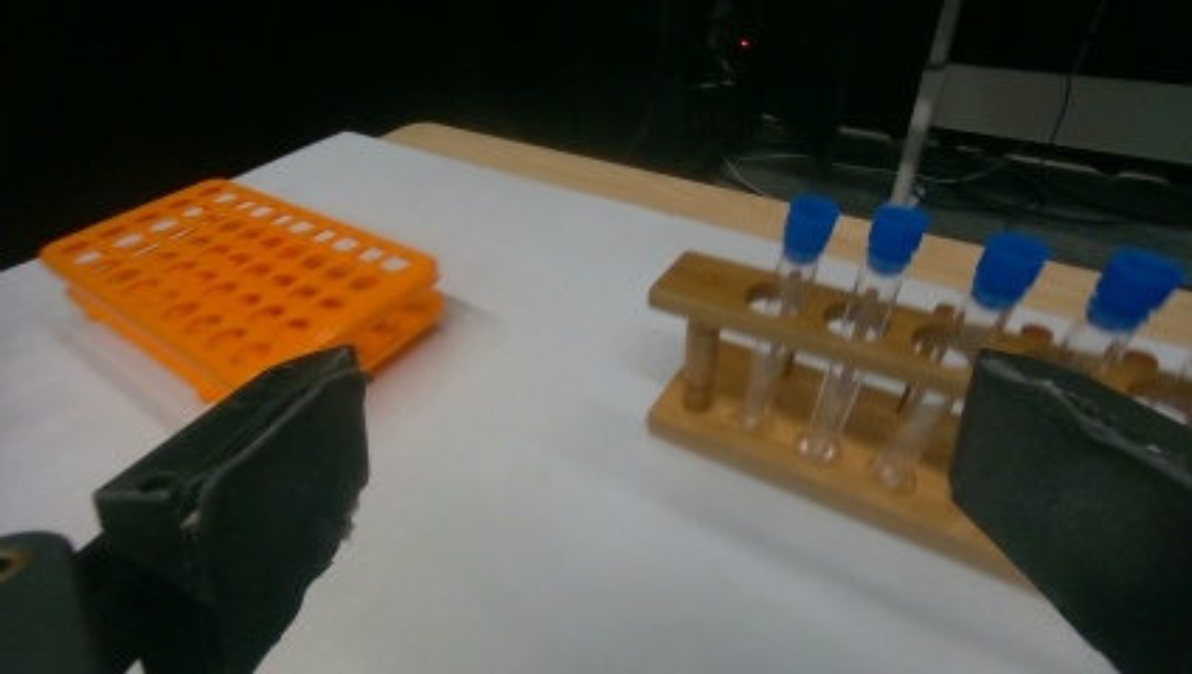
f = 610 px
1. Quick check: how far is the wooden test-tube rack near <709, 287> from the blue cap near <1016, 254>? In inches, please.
3.9in
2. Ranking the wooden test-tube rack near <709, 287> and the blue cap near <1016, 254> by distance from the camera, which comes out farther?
the wooden test-tube rack
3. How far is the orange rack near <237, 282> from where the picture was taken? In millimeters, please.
336mm
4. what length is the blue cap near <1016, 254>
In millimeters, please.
22mm
